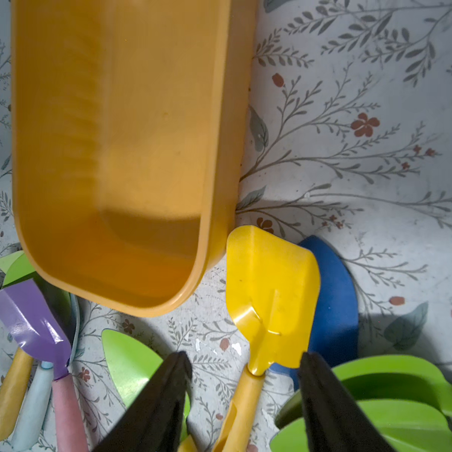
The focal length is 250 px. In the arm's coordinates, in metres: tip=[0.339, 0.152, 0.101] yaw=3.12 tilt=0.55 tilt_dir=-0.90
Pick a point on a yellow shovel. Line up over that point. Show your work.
Yellow shovel: pixel (273, 272)
Where the gripper would land: (290, 298)
Offset right in the picture ≈ -0.012 m
Offset up in the picture ≈ 0.015 m
Picture right, in the arm's axes = (cos(yaw), sin(yaw)) = (cos(3.12), sin(3.12)) = (-1.000, 0.022)
Picture up, in the arm's axes = (-sin(yaw), cos(yaw)) = (-0.022, -1.000)
Move = offset right × picture right + offset up × picture up = -0.012 × (-1.000, 0.022) + 0.015 × (-0.022, -1.000) = (0.012, -0.015) m
Target = tip + move = (0.339, 0.152) + (0.012, -0.015) = (0.351, 0.137) m
Distance to move = √(0.012² + (-0.015)²) = 0.019 m
Lined up before the move (within 0.02 m)? 0.019 < 0.02, so yes
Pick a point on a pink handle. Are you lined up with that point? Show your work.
Pink handle: pixel (69, 424)
Where the gripper would land: (290, 298)
Offset right in the picture ≈ -0.223 m
Offset up in the picture ≈ -0.150 m
Picture right, in the arm's axes = (cos(yaw), sin(yaw)) = (cos(3.12), sin(3.12)) = (-1.000, 0.022)
Picture up, in the arm's axes = (-sin(yaw), cos(yaw)) = (-0.022, -1.000)
Move = offset right × picture right + offset up × picture up = -0.223 × (-1.000, 0.022) + (-0.150) × (-0.022, -1.000) = (0.226, 0.145) m
Target = tip + move = (0.339, 0.152) + (0.226, 0.145) = (0.565, 0.297) m
Distance to move = √(0.226² + 0.145²) = 0.269 m
Lined up (within 0.02 m)? 0.269 ≥ 0.02, so no
